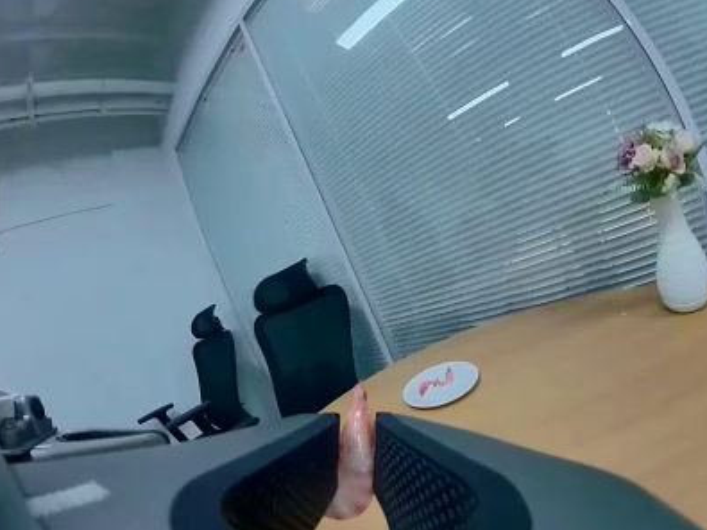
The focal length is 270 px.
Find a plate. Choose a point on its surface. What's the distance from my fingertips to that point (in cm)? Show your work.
Where the fingertips would meet: pixel (339, 408), depth ≈ 10.7 cm
Plate: pixel (439, 387), depth ≈ 48.9 cm
Ahead = object depth - fingertip depth = 48.9 - 10.7 = 38.2 cm
Right of the fingertips ≈ 16.6 cm
Down from the fingertips ≈ 15.1 cm
Straight-line distance = √(ahead² + right² + down²) = √(38.2² + 16.6² + 15.1²) = 44.3 cm
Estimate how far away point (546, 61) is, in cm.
46.2
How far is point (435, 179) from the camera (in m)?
0.746
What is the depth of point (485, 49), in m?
0.533
